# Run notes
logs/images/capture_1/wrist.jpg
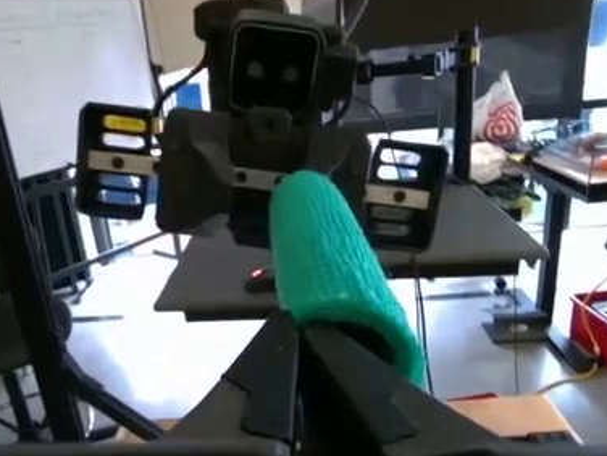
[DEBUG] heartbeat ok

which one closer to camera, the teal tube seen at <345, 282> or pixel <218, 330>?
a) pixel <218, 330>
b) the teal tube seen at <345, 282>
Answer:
b
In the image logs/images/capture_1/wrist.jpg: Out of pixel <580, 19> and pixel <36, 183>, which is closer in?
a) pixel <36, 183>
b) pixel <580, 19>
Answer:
a
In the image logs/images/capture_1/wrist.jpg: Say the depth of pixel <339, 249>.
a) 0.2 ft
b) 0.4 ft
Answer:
b
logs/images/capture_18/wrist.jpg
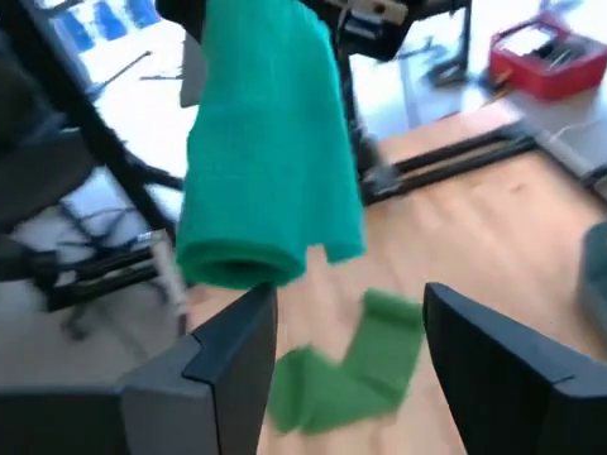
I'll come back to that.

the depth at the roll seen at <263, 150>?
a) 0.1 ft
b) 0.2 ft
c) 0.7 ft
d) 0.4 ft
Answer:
d
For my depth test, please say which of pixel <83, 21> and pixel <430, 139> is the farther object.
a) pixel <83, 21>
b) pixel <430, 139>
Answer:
a
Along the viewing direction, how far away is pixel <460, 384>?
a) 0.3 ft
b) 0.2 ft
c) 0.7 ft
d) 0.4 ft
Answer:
a
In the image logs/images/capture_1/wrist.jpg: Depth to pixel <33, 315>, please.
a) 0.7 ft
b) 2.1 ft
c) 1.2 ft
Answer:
b
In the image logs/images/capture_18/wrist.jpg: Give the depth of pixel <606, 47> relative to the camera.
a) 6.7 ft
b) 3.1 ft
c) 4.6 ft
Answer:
a
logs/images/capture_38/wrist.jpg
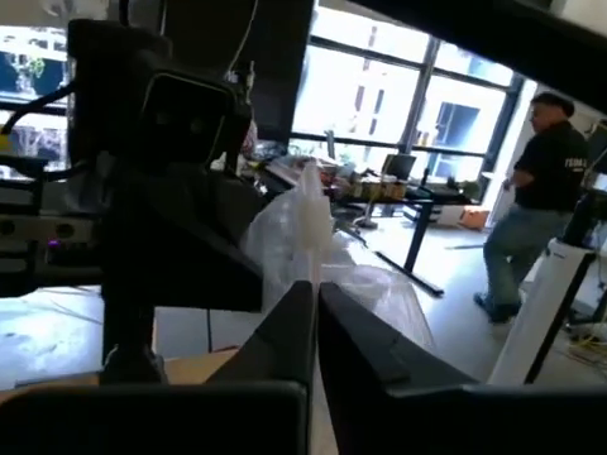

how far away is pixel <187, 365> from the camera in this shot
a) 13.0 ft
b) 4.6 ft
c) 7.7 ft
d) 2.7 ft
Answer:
d
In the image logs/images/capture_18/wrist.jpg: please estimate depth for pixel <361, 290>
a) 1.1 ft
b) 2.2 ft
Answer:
b
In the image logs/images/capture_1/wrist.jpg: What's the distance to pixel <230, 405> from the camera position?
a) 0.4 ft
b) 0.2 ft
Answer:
b
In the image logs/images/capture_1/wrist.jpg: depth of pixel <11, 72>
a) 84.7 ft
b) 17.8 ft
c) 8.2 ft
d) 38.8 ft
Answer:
c
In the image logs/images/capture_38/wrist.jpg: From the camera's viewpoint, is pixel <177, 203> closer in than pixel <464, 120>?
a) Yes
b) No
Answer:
a
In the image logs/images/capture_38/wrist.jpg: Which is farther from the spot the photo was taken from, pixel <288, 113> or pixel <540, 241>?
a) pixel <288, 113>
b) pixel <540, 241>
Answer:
a
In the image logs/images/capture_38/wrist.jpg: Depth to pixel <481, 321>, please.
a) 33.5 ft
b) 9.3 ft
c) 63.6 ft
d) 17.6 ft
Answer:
b
